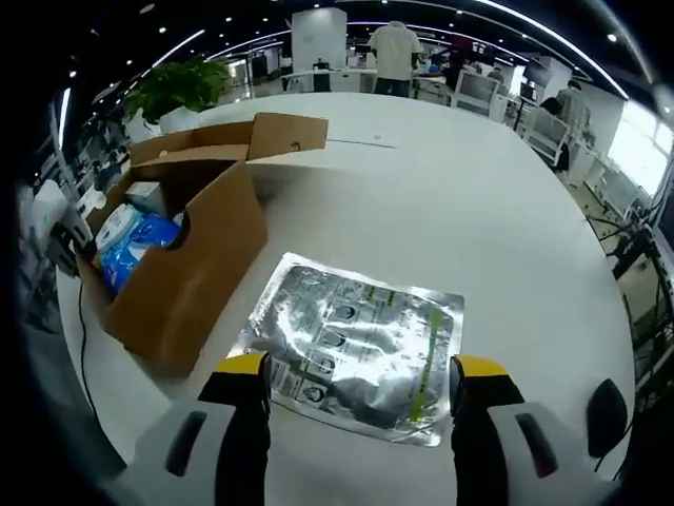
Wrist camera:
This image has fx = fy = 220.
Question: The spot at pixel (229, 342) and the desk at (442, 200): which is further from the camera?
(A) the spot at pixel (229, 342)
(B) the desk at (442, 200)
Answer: B

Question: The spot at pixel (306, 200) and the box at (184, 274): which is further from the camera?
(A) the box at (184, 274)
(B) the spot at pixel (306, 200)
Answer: B

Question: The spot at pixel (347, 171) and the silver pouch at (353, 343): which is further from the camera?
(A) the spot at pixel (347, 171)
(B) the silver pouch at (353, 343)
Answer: A

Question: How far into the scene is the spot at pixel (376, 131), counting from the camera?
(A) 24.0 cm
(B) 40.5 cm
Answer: B

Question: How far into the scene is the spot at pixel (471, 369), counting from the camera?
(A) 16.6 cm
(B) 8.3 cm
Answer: B

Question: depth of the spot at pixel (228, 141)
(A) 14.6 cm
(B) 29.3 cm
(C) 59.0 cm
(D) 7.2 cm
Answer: B

